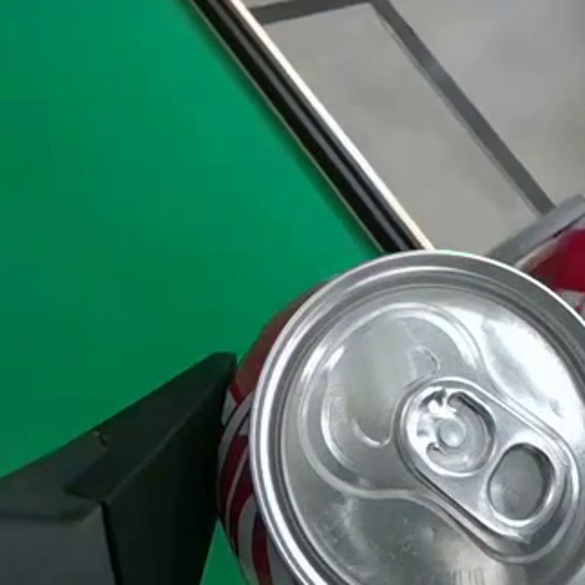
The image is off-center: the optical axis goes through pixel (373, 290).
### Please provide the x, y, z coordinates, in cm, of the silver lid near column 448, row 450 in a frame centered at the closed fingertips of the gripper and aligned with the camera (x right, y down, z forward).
(0.0, 0.3, -3.2)

